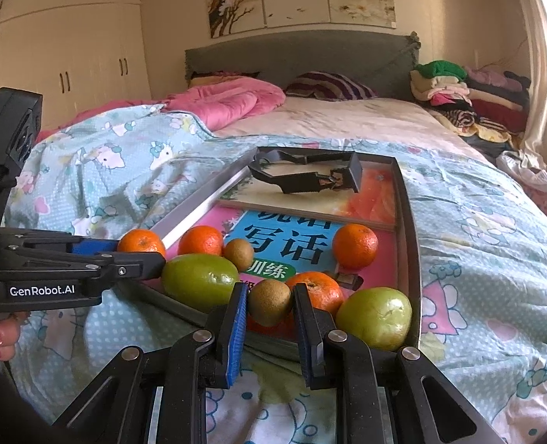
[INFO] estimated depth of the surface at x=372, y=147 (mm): 430
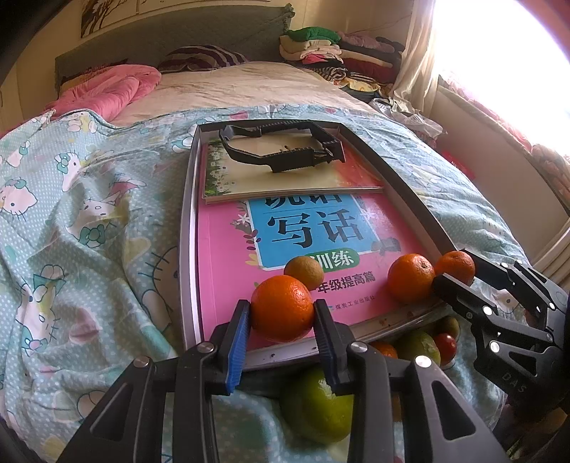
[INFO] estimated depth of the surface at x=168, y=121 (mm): 328
